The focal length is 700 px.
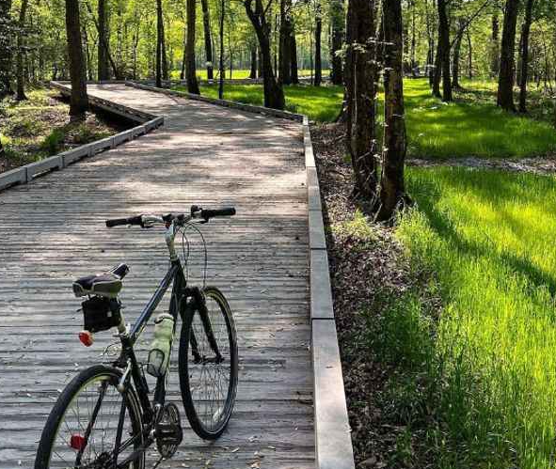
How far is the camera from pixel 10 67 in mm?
17467

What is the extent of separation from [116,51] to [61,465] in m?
61.4

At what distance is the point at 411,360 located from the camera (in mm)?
4954

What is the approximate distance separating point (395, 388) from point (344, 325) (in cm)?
158

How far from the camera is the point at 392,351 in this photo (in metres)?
5.19

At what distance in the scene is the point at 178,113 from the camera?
27.4 metres

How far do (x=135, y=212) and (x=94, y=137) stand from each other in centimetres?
1186

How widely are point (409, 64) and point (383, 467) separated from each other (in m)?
60.6

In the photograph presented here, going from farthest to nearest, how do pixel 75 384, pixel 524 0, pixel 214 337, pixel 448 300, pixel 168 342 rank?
pixel 524 0 > pixel 448 300 > pixel 214 337 > pixel 168 342 > pixel 75 384

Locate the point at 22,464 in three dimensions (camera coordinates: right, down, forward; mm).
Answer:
(-1438, 1297, 3967)

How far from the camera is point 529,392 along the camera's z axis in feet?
13.2

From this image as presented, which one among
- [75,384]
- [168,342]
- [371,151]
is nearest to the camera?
[75,384]

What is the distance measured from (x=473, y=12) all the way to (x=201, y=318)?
43566 millimetres

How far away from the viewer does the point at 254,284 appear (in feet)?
23.9

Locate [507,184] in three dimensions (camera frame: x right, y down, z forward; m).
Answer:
(3.72, -0.81, 11.28)

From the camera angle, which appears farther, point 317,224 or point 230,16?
point 230,16

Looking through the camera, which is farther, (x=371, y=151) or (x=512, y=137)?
(x=512, y=137)

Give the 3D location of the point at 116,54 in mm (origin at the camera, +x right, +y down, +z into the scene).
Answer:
(-13494, -15071, 59822)

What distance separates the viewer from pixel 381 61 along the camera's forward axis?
942 centimetres

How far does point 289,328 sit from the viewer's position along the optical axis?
6.07 metres

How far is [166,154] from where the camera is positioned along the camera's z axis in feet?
55.5

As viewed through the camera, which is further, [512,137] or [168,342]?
[512,137]

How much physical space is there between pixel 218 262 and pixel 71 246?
1974 millimetres
